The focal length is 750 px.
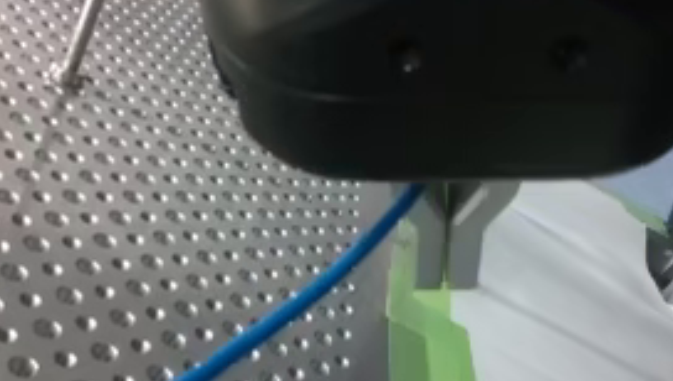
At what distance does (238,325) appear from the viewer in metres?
0.310

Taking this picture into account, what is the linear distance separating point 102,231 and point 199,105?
6.47 inches

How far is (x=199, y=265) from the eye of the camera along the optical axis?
1.083ft

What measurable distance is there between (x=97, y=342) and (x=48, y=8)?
274mm

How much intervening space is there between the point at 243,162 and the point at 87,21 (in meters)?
0.106

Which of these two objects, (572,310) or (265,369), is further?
(572,310)

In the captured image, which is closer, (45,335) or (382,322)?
(45,335)

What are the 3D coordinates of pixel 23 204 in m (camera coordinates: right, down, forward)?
(-0.124, 0.006, 0.308)

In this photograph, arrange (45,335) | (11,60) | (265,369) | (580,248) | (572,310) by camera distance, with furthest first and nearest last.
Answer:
(580,248)
(572,310)
(11,60)
(265,369)
(45,335)

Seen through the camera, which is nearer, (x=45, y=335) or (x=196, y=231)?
(x=45, y=335)

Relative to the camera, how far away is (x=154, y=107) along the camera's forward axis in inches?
17.05

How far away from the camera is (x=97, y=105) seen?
404 mm

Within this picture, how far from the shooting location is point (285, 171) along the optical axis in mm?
448

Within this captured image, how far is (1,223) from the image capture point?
29.2cm

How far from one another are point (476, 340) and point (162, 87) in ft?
0.772

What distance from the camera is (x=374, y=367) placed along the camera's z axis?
12.99 inches

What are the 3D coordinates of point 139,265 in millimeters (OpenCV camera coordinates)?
(-80, 31, 311)

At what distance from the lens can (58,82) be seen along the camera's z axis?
40.1 centimetres

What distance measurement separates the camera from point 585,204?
75.2cm

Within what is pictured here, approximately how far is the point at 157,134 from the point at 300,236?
9.4 centimetres

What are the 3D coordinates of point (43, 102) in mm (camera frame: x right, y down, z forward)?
(-142, -42, 380)

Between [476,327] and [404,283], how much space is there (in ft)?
0.158

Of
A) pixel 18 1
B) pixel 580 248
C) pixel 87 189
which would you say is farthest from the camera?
pixel 580 248
